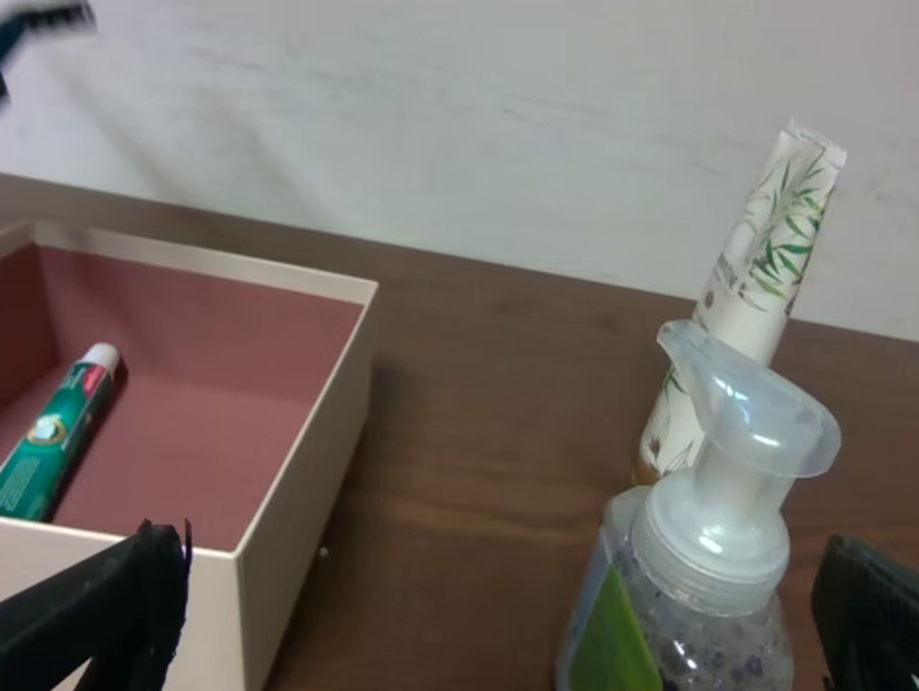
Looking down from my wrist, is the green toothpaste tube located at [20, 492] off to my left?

yes

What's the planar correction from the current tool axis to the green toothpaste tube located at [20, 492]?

left by 21.2 cm, then down by 10.1 cm

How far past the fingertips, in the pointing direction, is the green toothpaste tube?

around 15.2 cm

